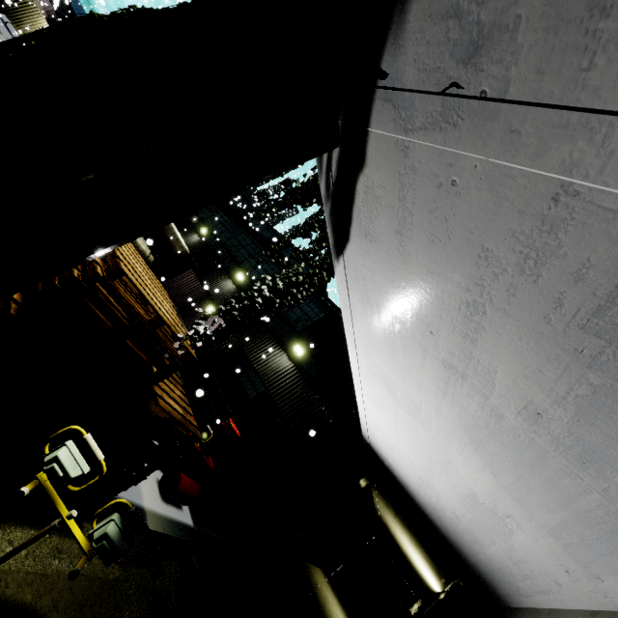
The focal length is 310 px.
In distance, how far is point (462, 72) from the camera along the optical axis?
1.57 meters

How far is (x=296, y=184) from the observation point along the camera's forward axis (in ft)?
10.8

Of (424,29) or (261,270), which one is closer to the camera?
(424,29)

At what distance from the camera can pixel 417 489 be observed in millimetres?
6484

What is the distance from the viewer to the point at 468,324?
2504mm

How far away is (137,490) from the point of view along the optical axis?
6.86 m

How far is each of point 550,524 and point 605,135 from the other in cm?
345

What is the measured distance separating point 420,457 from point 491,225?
4.61 m

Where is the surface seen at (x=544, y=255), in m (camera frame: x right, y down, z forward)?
(1.29, -0.29, 1.69)

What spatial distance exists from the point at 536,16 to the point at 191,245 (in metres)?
19.8

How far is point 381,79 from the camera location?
1918 mm

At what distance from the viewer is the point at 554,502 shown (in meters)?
2.73

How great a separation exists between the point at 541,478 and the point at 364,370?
9.68 ft

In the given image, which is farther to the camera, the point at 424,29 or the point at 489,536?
the point at 489,536

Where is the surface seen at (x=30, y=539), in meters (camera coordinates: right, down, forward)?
(-2.22, 1.84, 2.47)

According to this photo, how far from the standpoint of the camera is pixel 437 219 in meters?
2.21

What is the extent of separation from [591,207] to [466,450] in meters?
3.17

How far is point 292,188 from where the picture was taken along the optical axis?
10.8 feet

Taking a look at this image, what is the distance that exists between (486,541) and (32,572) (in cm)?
603

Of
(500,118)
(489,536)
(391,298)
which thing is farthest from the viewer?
(489,536)

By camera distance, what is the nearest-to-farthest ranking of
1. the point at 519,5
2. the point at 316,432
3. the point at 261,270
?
the point at 519,5
the point at 316,432
the point at 261,270

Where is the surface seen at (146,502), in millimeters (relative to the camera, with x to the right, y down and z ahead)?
(-3637, 4327, 6906)
